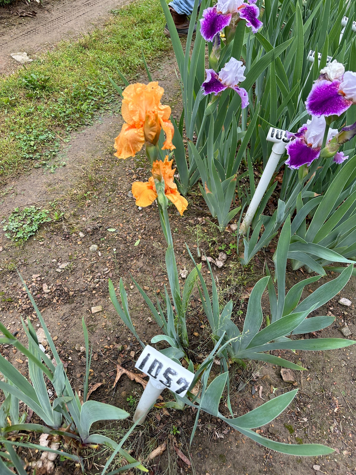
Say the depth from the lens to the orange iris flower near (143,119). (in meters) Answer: 0.467
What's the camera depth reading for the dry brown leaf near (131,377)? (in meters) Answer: 0.722
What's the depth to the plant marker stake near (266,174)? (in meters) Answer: 0.786
